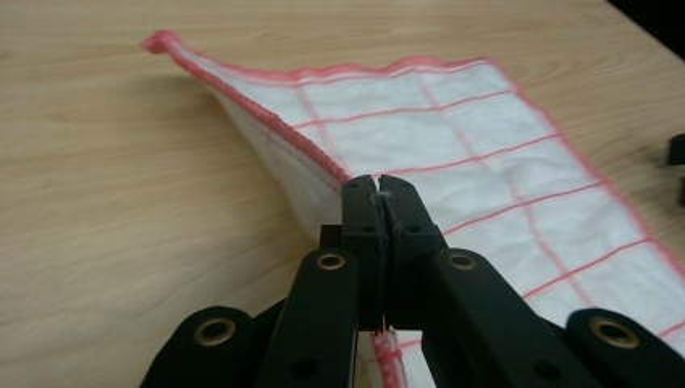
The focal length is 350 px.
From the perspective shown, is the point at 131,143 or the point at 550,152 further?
the point at 550,152

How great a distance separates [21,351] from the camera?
0.12 m

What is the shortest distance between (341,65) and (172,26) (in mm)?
116

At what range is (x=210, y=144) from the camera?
0.19 metres

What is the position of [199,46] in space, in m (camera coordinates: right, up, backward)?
(-0.093, 0.096, -0.226)

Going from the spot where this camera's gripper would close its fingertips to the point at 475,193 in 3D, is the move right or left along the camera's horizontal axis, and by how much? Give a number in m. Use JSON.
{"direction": "right", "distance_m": 0.072}

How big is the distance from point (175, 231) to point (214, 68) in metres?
0.10

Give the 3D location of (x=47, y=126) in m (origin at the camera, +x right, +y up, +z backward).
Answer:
(-0.143, 0.033, -0.169)

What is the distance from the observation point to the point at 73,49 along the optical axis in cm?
19.9

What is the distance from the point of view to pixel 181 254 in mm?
151

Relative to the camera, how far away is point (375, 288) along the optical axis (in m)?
0.08

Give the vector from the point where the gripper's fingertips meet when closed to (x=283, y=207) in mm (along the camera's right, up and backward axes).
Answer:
(-39, 1, -63)

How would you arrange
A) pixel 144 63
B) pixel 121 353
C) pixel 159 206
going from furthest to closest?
pixel 144 63
pixel 159 206
pixel 121 353

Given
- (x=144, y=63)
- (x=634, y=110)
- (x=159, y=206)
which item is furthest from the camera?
(x=634, y=110)

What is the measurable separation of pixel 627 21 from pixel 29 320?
638 millimetres

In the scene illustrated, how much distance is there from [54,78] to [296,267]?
0.541ft

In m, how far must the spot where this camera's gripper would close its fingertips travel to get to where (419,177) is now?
0.10

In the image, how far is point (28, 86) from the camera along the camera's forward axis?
17.8cm

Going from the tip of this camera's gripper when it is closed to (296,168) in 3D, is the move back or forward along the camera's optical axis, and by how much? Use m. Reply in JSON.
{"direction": "forward", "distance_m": 0.054}

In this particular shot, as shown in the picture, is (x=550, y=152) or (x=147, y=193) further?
(x=550, y=152)

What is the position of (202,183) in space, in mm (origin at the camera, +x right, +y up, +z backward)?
(-69, 5, -172)

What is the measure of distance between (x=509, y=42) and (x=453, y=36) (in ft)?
0.21

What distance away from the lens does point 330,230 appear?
0.09 metres

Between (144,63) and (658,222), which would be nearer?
(144,63)

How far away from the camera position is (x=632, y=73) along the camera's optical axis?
367 mm

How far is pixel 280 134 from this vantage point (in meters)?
0.17

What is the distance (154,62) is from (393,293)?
206mm
